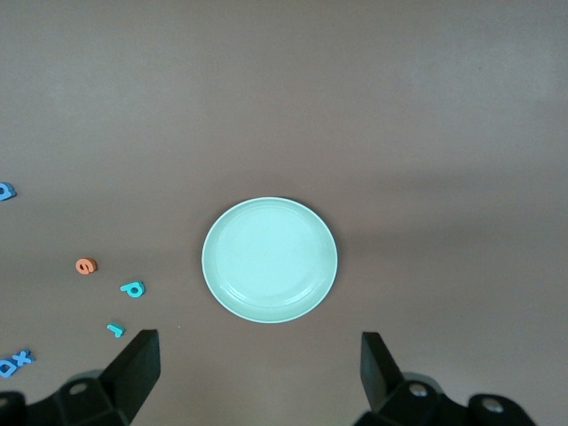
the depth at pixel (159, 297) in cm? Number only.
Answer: 54.4
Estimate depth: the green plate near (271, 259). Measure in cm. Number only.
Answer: 52.4
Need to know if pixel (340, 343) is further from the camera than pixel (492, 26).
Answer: Yes
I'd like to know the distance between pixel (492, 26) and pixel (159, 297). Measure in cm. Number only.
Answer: 61.5
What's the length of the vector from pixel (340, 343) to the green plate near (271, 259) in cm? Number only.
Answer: 18.9
